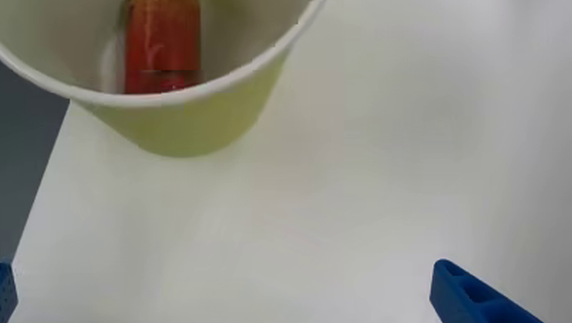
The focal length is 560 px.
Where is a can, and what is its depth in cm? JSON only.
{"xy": [164, 22], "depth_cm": 43.9}
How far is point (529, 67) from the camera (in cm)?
52.2
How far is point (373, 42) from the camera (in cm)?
53.1
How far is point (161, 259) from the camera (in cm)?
47.2
